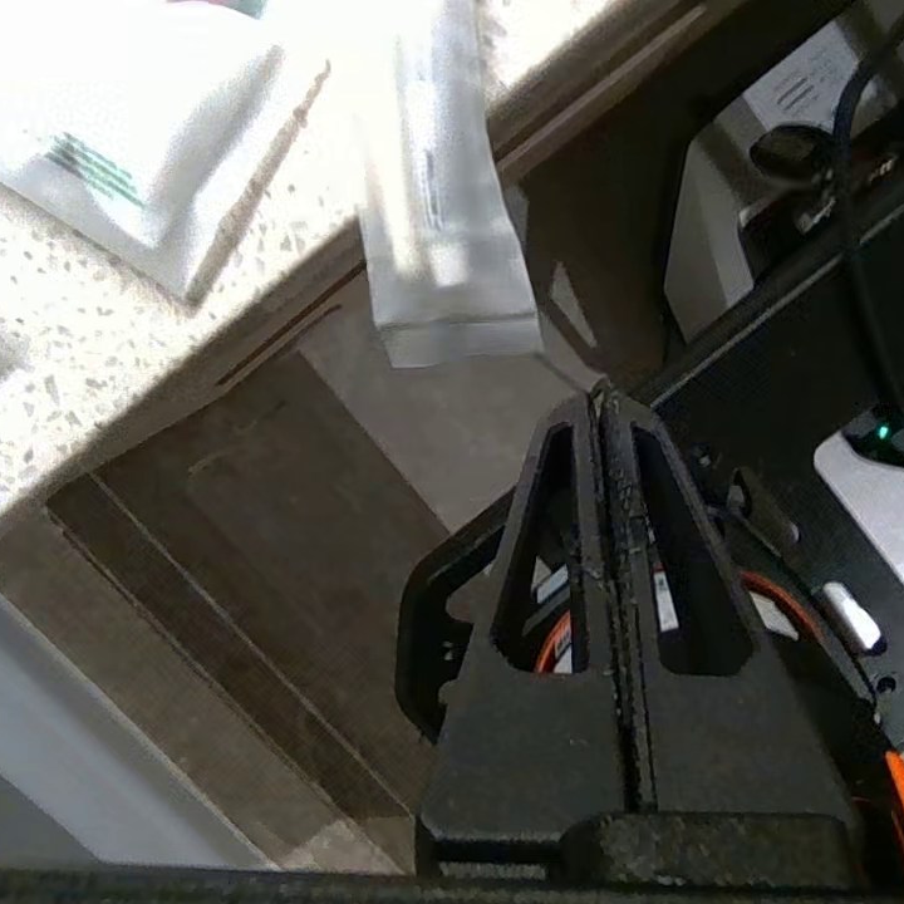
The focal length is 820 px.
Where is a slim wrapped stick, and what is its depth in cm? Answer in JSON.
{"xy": [442, 215], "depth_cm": 19.8}
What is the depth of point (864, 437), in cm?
24.6
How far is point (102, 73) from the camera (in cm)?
19.7
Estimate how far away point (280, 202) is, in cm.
20.8
